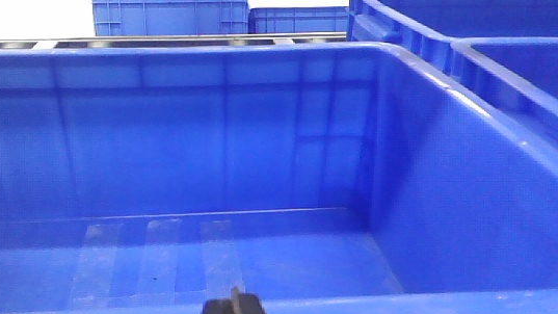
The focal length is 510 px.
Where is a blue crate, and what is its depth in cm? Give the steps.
Location: (189, 10)
Endpoints: (94, 13), (247, 12)
Size in pixels = sqrt((247 - 94)^2 + (13 - 12)^2) = 153 px
Real size ≈ 43.7 cm
Depth = focal length * real size / size in pixels = 510 * 43.7 / 153 = 145.7 cm
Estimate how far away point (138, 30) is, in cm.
147.7
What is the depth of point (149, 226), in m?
0.482
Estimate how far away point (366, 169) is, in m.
0.472
